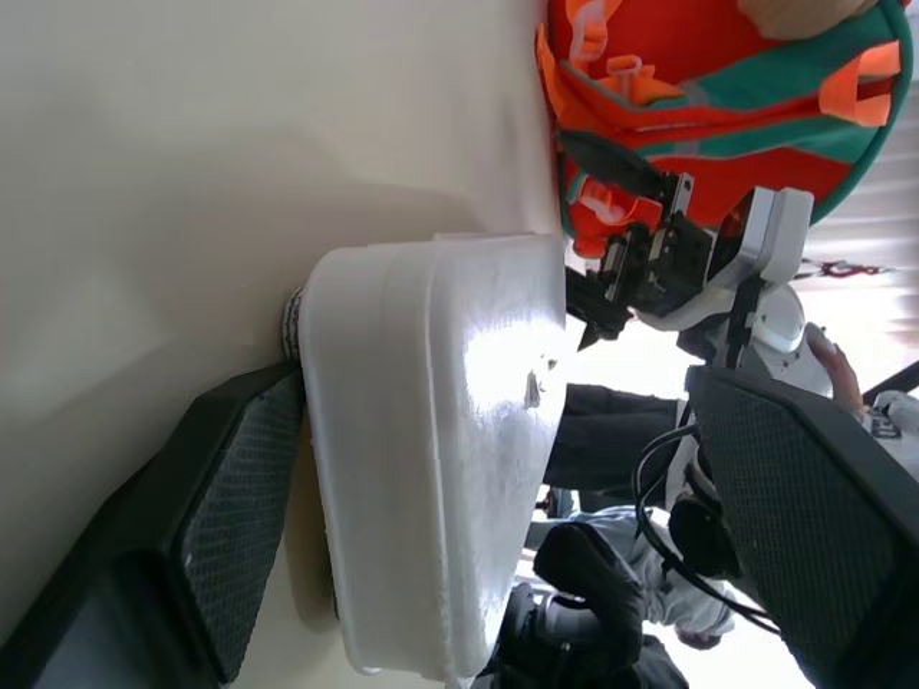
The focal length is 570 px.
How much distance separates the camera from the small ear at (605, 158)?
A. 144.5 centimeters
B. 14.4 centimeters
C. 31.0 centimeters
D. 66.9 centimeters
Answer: C.
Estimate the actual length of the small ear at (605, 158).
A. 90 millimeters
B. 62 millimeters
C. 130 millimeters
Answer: B.
